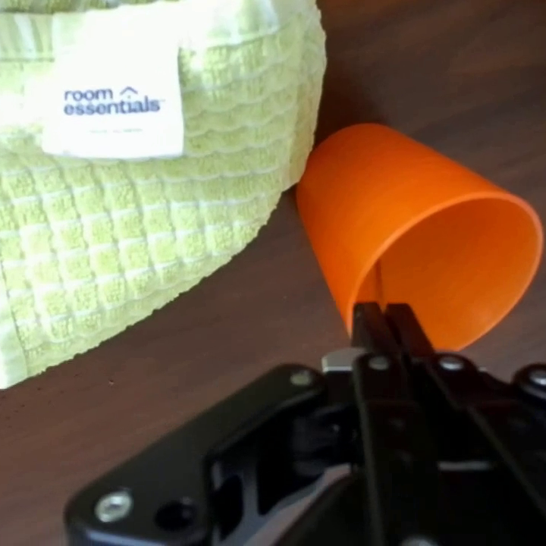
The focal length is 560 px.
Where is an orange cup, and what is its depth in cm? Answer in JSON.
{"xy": [371, 198], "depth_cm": 18.6}
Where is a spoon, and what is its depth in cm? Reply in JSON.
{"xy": [378, 283], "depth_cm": 23.2}
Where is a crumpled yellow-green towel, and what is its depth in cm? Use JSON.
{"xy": [136, 220], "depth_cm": 17.8}
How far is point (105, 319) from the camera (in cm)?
18.7
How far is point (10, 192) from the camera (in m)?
0.17
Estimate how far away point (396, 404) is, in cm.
10.5
